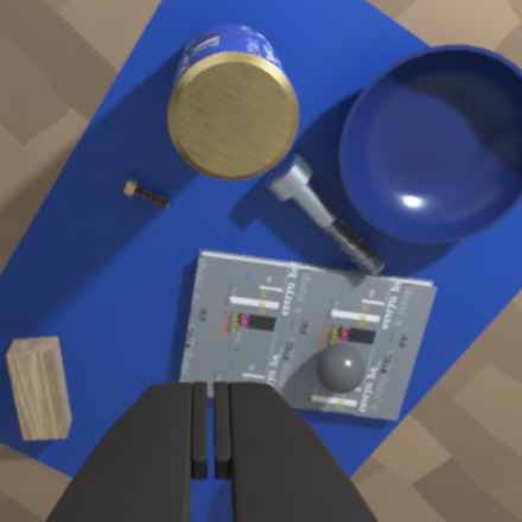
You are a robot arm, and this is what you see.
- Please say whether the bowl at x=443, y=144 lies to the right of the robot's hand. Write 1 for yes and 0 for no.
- 1
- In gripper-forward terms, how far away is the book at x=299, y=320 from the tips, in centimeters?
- 35.8 cm.
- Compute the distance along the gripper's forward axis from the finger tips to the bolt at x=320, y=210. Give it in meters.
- It's 0.350 m.
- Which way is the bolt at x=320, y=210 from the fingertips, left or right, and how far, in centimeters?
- Estimate: 7.5 cm right.
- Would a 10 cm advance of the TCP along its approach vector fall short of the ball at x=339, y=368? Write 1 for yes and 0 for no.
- 1
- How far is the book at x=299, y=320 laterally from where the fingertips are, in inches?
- My estimate is 2.6 in right.
